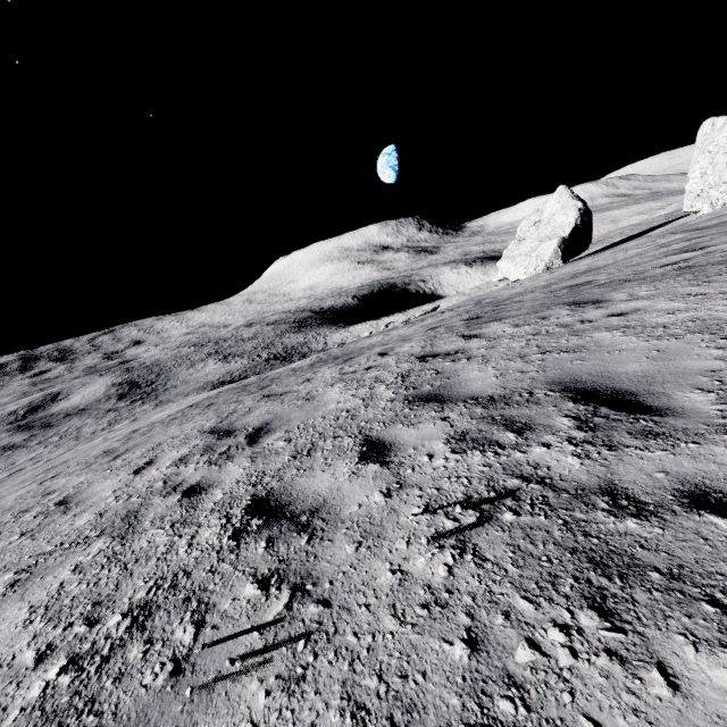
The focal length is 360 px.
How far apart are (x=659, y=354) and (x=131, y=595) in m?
4.65

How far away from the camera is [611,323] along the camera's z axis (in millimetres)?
4793

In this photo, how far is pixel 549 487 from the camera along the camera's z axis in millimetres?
2107

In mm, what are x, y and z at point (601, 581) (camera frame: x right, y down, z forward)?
(966, 883, 1476)

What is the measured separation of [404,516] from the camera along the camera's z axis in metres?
2.27

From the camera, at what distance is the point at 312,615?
5.74ft

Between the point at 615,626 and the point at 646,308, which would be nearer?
the point at 615,626

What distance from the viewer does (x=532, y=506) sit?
79.0 inches

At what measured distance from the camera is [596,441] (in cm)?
240

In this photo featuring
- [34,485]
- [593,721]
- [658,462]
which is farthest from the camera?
[34,485]

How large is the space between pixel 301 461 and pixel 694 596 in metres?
2.91

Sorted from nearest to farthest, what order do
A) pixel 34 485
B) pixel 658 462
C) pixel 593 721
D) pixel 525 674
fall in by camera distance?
1. pixel 593 721
2. pixel 525 674
3. pixel 658 462
4. pixel 34 485

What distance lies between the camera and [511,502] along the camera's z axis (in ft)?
6.84

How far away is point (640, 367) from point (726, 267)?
3.85 meters

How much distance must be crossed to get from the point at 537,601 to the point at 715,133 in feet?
121

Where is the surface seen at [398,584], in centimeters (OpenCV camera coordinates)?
(17, 108, 178)

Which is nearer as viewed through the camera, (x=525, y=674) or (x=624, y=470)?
(x=525, y=674)

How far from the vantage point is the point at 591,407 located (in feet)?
9.34

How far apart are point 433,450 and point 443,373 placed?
2.20 meters

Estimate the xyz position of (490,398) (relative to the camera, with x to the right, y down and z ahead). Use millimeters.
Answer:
(1274, 348, 3656)

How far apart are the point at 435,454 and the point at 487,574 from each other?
1244 mm

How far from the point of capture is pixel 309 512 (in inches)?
104

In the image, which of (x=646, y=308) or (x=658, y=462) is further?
(x=646, y=308)
